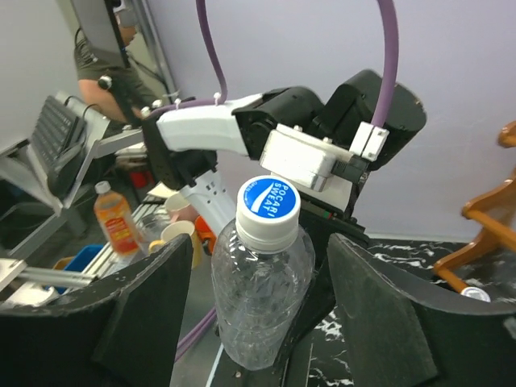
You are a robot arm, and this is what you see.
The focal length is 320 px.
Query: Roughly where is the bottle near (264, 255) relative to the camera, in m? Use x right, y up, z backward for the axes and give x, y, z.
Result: (0.001, -0.029, -0.153)
